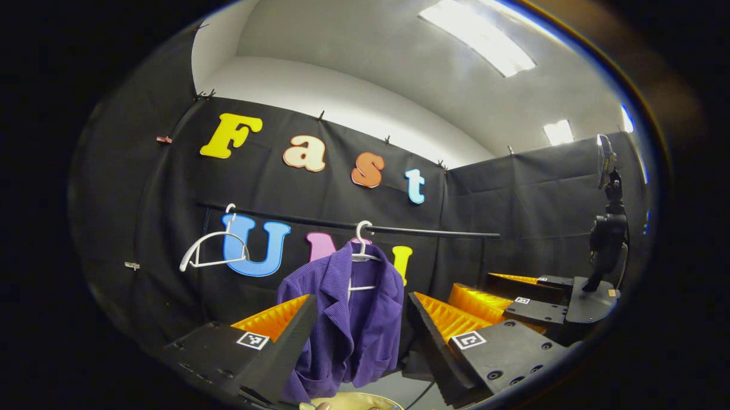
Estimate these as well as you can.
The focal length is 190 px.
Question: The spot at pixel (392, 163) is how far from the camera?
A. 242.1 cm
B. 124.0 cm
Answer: B. 124.0 cm

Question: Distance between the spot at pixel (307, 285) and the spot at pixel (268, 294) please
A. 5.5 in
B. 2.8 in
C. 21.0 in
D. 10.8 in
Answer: C. 21.0 in

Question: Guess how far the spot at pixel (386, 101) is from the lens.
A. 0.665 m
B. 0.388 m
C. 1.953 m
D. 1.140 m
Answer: C. 1.953 m

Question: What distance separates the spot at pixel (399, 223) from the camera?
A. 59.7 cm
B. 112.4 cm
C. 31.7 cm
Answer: B. 112.4 cm

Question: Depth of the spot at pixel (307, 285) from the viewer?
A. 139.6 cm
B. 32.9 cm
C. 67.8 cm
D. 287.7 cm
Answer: B. 32.9 cm

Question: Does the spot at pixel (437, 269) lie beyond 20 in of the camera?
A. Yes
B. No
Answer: A. Yes

